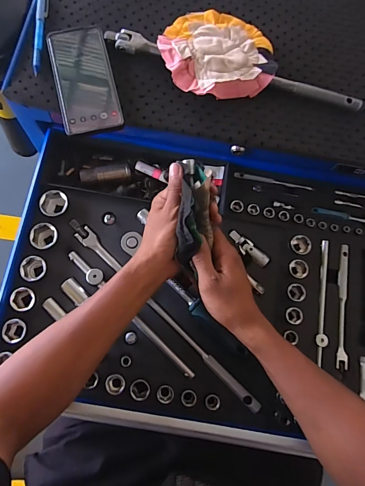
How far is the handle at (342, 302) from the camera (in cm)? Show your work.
Edge pixels: (342, 244), (341, 372)
Real span ≈ 18.8 cm
Span in pixels = √((342 − 341)² + (372 − 244)²) = 128 px
Focal length ≈ 330 px
Distance = focal length × real span ÷ span in pixels = 330 × 18.8 ÷ 128 = 48.5 cm
